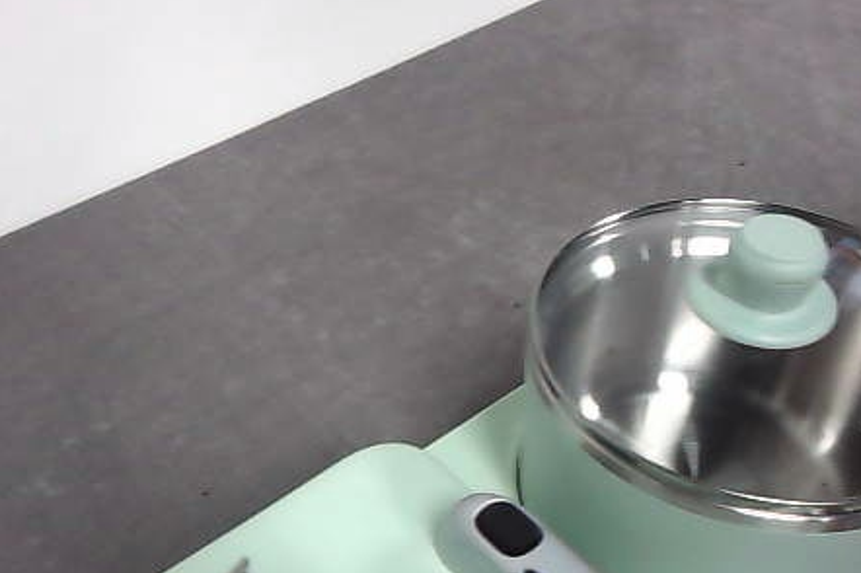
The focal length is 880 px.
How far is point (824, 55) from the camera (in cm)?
74.5
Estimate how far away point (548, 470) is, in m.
0.336
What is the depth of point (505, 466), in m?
0.401
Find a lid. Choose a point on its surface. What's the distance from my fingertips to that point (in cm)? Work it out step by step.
Where the fingertips would meet: pixel (384, 569), depth ≈ 13.3 cm
Lid: pixel (663, 310), depth ≈ 35.4 cm
Ahead = object depth - fingertip depth = 35.4 - 13.3 = 22.1 cm
Right of the fingertips ≈ 11.1 cm
Down from the fingertips ≈ -5.9 cm
Distance = √(ahead² + right² + down²) = √(22.1² + 11.1² + (-5.9)²) = 25.4 cm
